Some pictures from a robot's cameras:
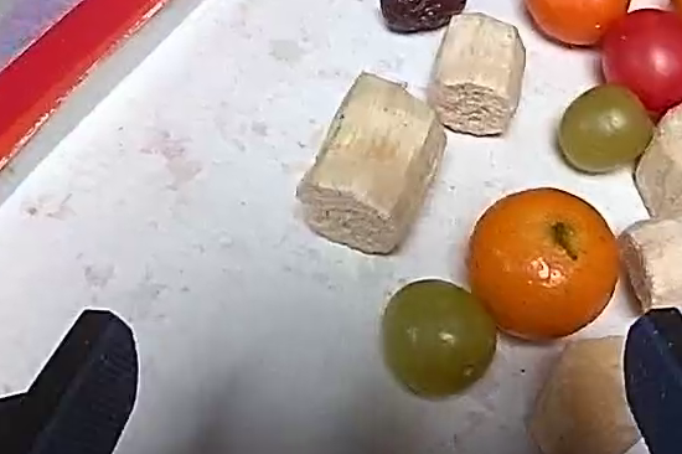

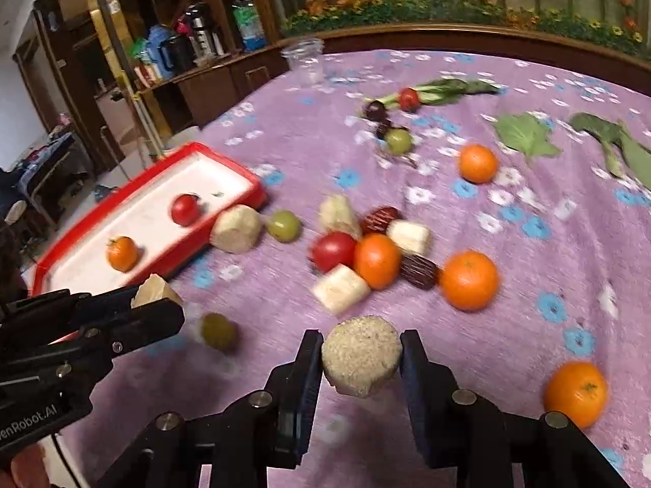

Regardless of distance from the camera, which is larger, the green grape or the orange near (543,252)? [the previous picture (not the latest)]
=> The orange
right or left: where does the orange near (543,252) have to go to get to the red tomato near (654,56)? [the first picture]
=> Right
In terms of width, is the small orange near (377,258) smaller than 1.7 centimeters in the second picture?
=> No
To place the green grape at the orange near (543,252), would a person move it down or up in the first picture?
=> Up
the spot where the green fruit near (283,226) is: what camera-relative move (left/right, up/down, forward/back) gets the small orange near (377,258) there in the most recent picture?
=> Left by 7.0 centimeters, up by 2.5 centimeters, forward by 5.2 centimeters
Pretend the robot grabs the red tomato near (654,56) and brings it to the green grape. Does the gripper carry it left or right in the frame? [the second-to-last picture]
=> Left
